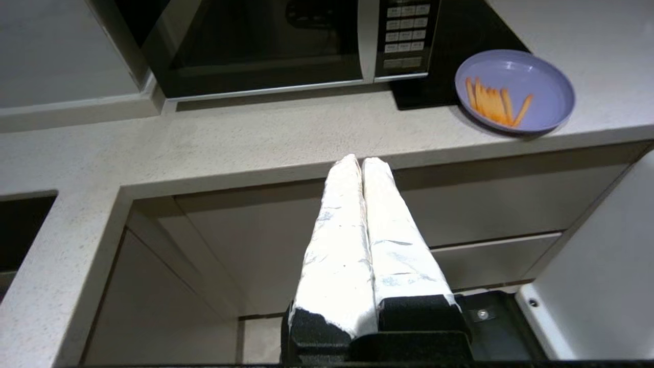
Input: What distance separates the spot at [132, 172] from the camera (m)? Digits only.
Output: 0.562
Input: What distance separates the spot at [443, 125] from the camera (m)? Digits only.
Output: 0.575
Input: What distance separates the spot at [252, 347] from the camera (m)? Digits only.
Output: 1.176
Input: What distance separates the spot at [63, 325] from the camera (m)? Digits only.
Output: 0.408
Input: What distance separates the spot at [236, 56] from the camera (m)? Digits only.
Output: 0.559
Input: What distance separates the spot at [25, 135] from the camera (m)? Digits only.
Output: 0.642
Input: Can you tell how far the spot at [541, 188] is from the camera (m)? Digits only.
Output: 0.669
